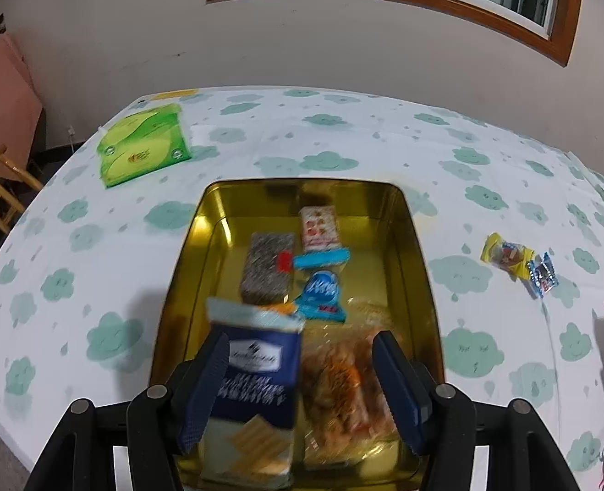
Length of the straight line joining the spot at (283, 130) and the spot at (239, 382)? Answer in millimeters. Answer: Somewhere around 350 millimetres.
What distance is the spot at (305, 349) from the camera at? Answer in millimeters. Answer: About 153 millimetres.
Depth of the spot at (321, 111) minus depth of the spot at (140, 337)? Answer in millimeters. Answer: 232 millimetres.
What distance is the spot at (283, 130) from the camera at? Answer in millimeters. Answer: It's 392 millimetres away.
